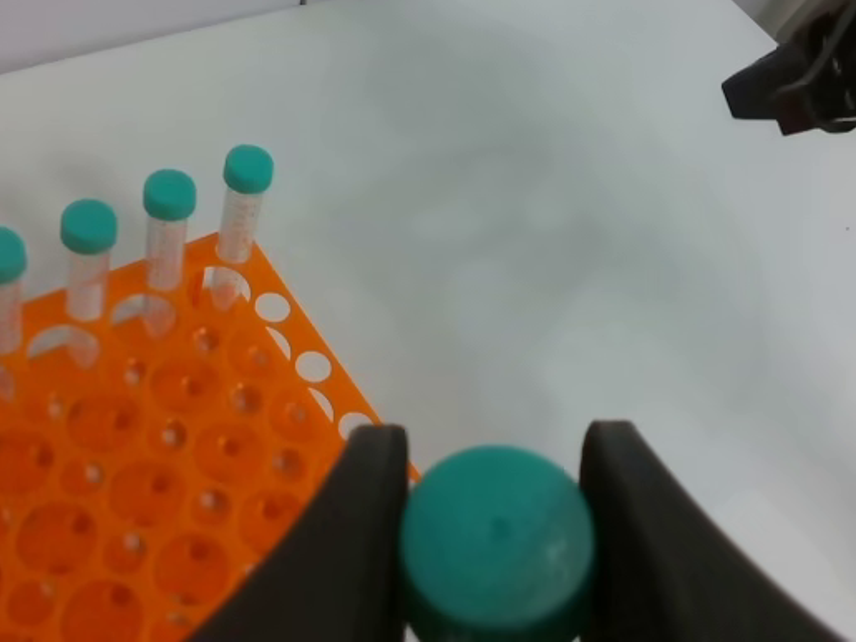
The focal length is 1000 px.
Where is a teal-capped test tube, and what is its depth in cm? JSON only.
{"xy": [498, 553], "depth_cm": 10.3}
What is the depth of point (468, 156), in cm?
60.9
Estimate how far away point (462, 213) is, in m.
0.58
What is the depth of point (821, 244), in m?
0.65
